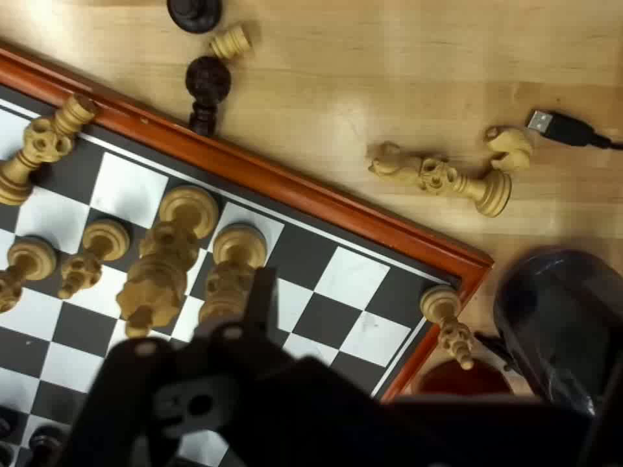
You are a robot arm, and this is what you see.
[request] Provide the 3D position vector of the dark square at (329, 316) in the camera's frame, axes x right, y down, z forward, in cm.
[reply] 0.5, 5.9, 34.3
